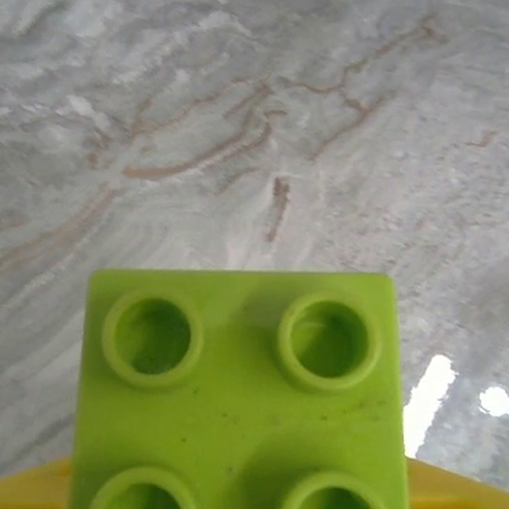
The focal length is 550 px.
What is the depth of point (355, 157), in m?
0.190
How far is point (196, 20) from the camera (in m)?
0.194
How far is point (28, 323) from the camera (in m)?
0.152
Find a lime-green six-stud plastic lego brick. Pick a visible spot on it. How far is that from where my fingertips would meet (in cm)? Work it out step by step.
Where the fingertips would meet: at (230, 473), depth ≈ 9.3 cm
Lime-green six-stud plastic lego brick: at (239, 472), depth ≈ 5.2 cm
Ahead = object depth - fingertip depth = 5.2 - 9.3 = -4.1 cm
Right of the fingertips ≈ 0.0 cm
Down from the fingertips ≈ -1.6 cm
Distance = sqrt(ahead^2 + right^2 + down^2) = sqrt((-4.1)^2 + 0.0^2 + (-1.6)^2) = 4.4 cm
